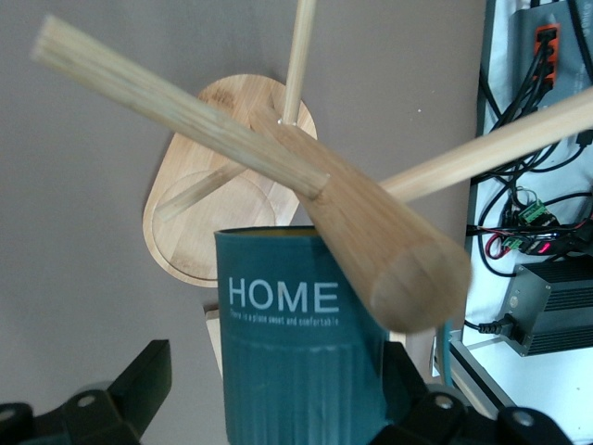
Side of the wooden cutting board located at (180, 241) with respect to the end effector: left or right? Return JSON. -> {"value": "left"}
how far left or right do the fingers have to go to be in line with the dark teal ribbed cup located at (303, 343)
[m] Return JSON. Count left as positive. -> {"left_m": -0.012}
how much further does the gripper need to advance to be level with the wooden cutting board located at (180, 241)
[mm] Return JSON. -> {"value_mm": 196}
